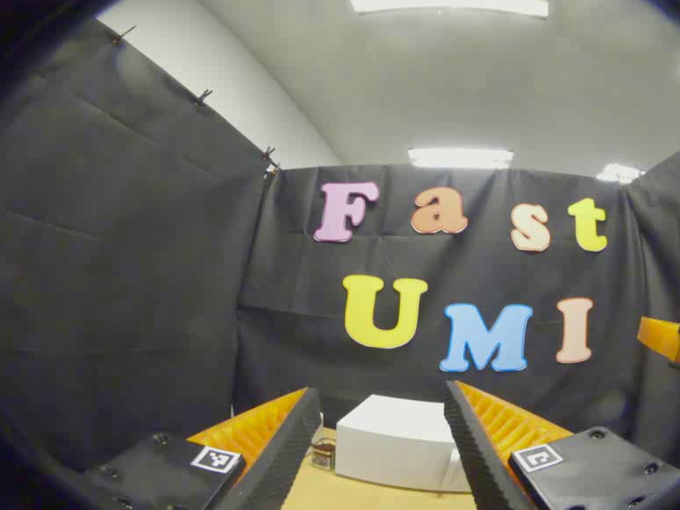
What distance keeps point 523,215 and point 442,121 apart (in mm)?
2032

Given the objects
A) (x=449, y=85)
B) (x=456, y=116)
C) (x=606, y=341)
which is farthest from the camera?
(x=456, y=116)

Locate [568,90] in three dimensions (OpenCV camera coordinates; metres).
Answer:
(1.905, -1.703, 1.397)

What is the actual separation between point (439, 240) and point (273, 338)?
2.970 feet

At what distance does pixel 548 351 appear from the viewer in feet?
2.880

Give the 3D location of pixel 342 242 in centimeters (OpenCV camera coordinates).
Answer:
(0.9, -6.6, 131.6)

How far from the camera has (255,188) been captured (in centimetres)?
146.3

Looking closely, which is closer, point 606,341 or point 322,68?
point 606,341

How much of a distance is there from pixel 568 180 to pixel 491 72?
1.449 m

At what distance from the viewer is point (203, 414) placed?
93.4 centimetres

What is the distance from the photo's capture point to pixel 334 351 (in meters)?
1.147

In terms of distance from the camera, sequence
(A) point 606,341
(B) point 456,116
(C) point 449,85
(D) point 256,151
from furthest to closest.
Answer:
(B) point 456,116 → (C) point 449,85 → (D) point 256,151 → (A) point 606,341

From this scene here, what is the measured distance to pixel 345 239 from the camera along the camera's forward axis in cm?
131.4

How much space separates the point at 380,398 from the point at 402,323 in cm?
37.1

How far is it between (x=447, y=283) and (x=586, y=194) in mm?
972

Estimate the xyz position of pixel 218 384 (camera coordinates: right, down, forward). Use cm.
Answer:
(-57.2, 64.9, 106.3)

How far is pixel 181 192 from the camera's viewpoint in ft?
3.407

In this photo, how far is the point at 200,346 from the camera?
40.68 inches

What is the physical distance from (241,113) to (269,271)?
1.683 m

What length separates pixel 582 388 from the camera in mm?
733

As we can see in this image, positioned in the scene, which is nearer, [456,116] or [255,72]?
[255,72]

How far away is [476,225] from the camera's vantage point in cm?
116.4

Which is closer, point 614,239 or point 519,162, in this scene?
point 614,239
